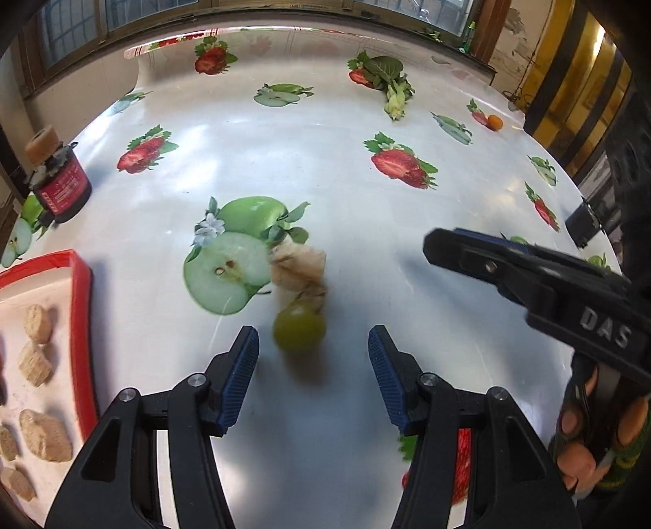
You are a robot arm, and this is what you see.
> Range to the table at (326, 170)?
1) 39 cm 2) 74 cm 3) 20 cm 4) 11 cm
3
> As seen in the photo, which lies farther from the camera: pixel (266, 283) or pixel (379, 115)?
1) pixel (266, 283) 2) pixel (379, 115)
2
> Camera-to-pixel (426, 363) range?
1) 7 cm 2) 13 cm
2
> Has pixel (133, 358) got more than 7 cm of space between it and the camera?
1) Yes 2) No
1
